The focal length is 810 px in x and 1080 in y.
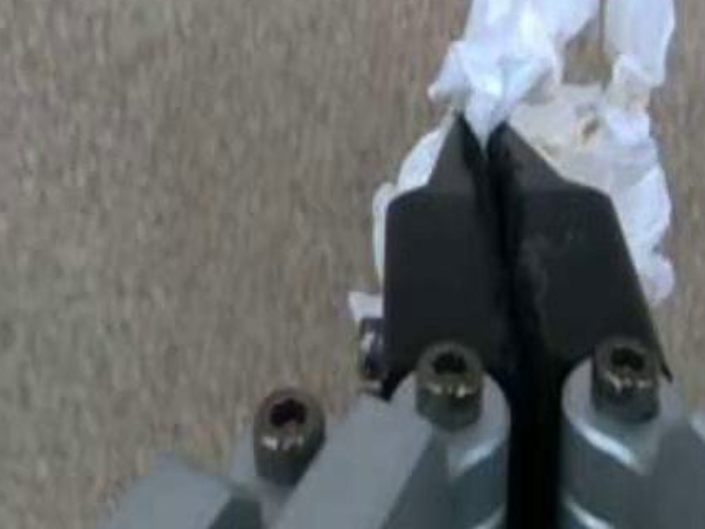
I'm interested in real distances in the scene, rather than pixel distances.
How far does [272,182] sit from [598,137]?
7.3 centimetres

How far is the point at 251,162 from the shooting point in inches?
7.21

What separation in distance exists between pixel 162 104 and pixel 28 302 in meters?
0.04

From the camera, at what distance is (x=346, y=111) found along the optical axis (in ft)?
0.61

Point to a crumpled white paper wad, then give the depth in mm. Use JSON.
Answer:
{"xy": [552, 56], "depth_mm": 147}

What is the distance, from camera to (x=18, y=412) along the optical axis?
0.552ft

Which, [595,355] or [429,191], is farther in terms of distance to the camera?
[429,191]

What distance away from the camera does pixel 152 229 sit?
0.18 meters

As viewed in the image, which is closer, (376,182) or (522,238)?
(522,238)

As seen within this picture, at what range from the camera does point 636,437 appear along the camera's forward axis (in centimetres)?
8.8

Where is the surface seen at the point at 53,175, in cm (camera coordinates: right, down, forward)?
(-6.5, -1.5, 18.0)

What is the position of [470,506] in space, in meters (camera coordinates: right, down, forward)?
(0.013, 0.020, 0.089)

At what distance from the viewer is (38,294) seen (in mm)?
174

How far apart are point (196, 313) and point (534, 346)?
0.09 m

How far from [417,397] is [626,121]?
82mm

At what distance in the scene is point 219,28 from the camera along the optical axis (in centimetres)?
19.1

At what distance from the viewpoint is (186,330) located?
0.571ft
